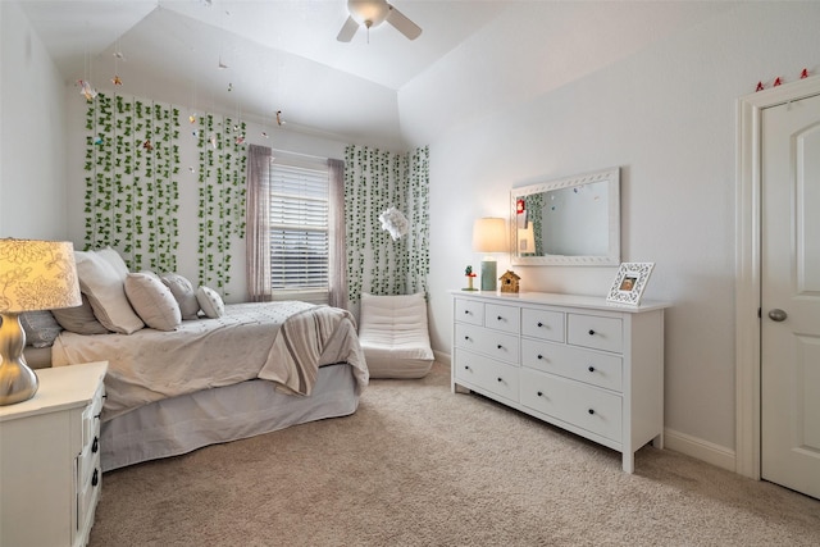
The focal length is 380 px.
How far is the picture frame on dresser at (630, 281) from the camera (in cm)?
219.1
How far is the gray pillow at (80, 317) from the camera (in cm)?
202.9
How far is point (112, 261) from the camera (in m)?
2.617
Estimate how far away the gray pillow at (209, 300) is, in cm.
281.6
